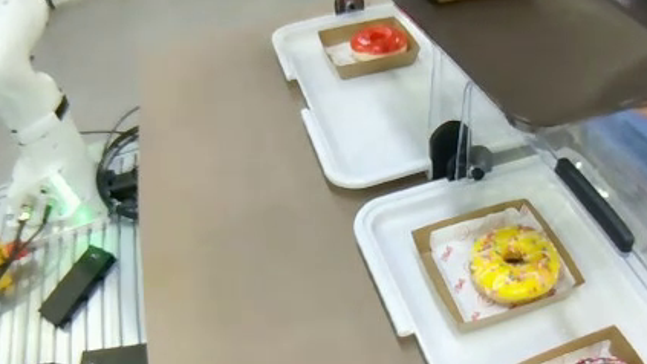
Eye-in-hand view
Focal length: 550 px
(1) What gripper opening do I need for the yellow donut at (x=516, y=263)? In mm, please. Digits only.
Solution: 92
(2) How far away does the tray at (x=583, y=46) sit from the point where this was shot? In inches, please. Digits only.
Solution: 19.0
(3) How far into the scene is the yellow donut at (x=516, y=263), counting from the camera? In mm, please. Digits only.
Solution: 554
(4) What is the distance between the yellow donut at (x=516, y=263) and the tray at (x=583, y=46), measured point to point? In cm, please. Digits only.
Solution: 22.7
